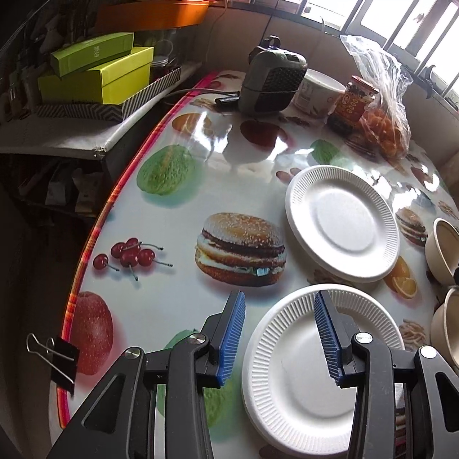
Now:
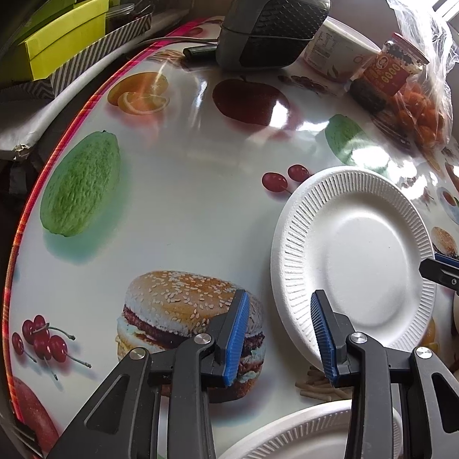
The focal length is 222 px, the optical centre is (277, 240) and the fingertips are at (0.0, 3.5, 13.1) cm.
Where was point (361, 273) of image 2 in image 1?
[340, 221]
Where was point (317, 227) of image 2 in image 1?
[309, 195]
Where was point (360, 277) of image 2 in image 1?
[339, 223]
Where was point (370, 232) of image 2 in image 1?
[343, 200]
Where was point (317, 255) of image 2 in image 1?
[311, 209]
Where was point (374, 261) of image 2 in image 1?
[347, 216]
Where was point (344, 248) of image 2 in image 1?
[327, 207]
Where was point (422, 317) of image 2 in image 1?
[390, 252]
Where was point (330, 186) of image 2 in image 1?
[314, 174]
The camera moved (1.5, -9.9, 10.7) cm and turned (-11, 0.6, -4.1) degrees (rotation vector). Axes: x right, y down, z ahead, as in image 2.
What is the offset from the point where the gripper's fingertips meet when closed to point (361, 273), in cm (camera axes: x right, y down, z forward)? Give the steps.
Same point in image 1: (340, 221)
Lens distortion: small
With the camera's turn undone = (340, 221) rotated by (11, -0.6, 4.1) degrees = (342, 182)
Shift in y = 182 − 273 = -91 px
Pixels from centre = 182 − 240 = -58 px
Depth = (focal length × move down − pixels from centre × move ahead) / shift = (222 × (-9.9) − (-58) × 10.7) / (-91) = (-2197.8 − (-620.6)) / (-91) = -1577.2 / (-91) = 17.3 cm
Right of the camera ≈ 7.0 cm
Down from the camera ≈ 2.8 cm
From the fingertips = (right, down, depth) − fingertips = (7.0, 2.8, 17.3) − (0.0, 3.5, 13.1) = (7.0, -0.7, 4.2) cm
Would closing now pinch that exact spot? no
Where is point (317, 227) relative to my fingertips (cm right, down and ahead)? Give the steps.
Same point in image 1: (309, 195)
Lens distortion: small
With the camera's turn undone = (309, 195) rotated by (11, -0.6, 4.1) degrees = (313, 151)
Shift in y = 151 − 227 = -76 px
Pixels from centre = 151 − 240 = -89 px
Depth = (focal length × move down − pixels from centre × move ahead) / shift = (222 × (-9.9) − (-89) × 10.7) / (-76) = (-2197.8 − (-952.3)) / (-76) = -1245.5 / (-76) = 16.4 cm
Right of the camera = (x − centre x) × depth / focal length = (317 − 277) × 16.4 / 222 = 3.0 cm
Down from the camera = (y − centre y) × depth / focal length = (227 − 240) × 16.4 / 222 = -1.0 cm
From the fingertips = (right, down, depth) − fingertips = (3.0, -1.0, 16.4) − (0.0, 3.5, 13.1) = (3.0, -4.5, 3.3) cm
Would closing now pinch that exact spot? no
